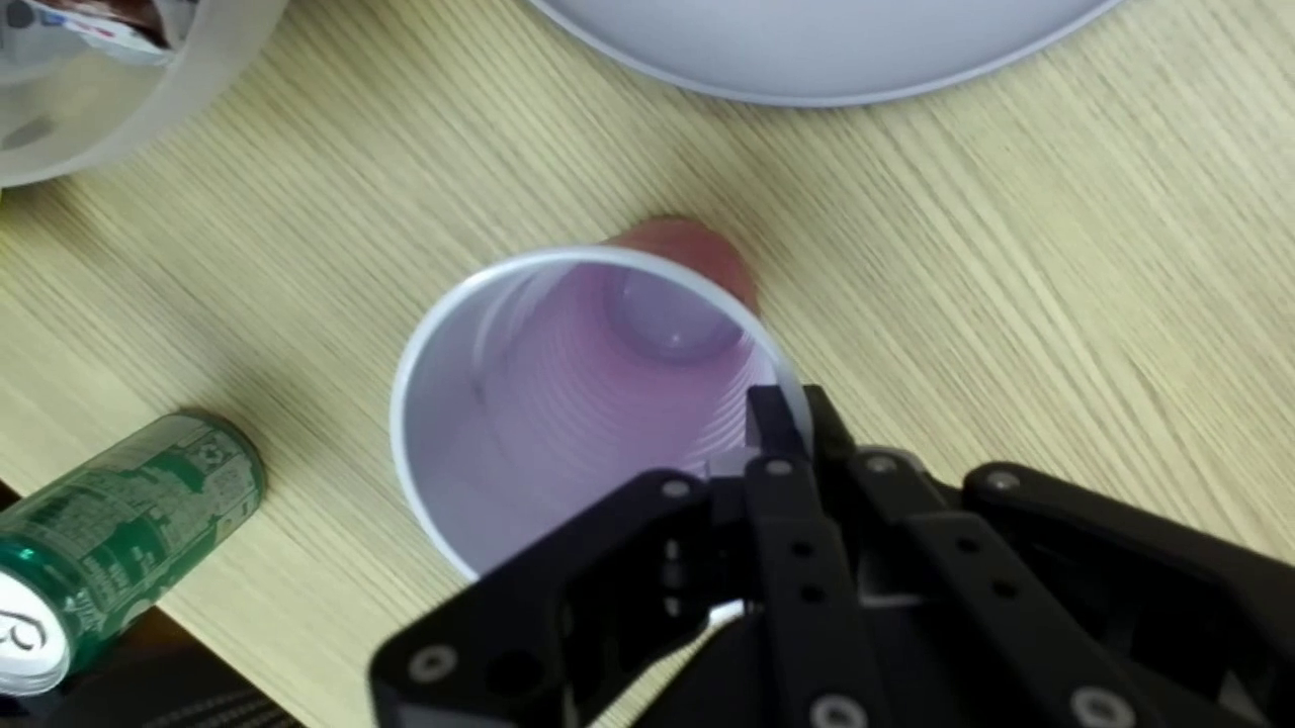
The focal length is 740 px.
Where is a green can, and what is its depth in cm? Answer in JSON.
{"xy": [142, 527], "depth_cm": 25.7}
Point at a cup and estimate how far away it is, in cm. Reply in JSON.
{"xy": [567, 404], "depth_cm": 21.8}
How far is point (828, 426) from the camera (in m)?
0.147
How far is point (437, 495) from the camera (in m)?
0.167
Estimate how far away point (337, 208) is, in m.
0.273
